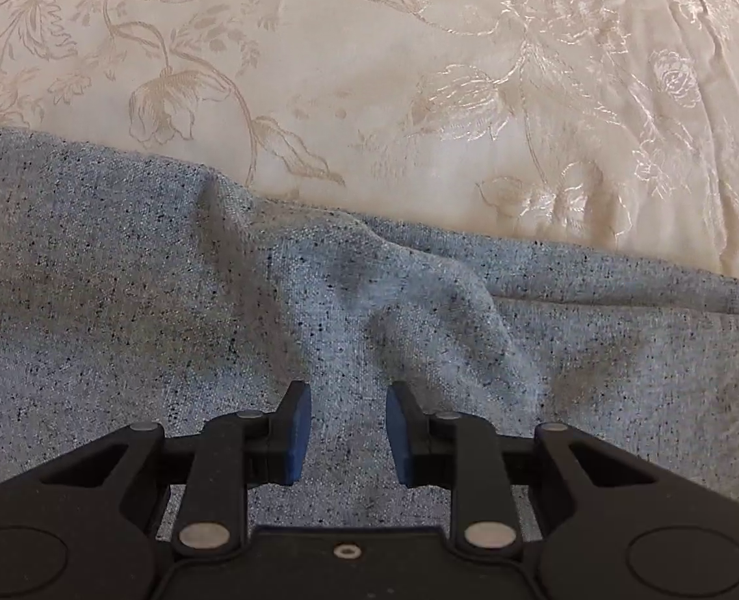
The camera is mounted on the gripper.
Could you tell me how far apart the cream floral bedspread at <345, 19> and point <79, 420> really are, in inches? They're about 10.0 in apart.
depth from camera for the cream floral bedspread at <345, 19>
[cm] It's about 25.0 cm away.
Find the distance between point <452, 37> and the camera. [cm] Maybe 25.5 cm.
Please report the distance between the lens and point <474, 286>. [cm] It's about 19.7 cm away.
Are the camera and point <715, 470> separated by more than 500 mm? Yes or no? No.
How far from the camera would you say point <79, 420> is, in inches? About 6.7 in from the camera.
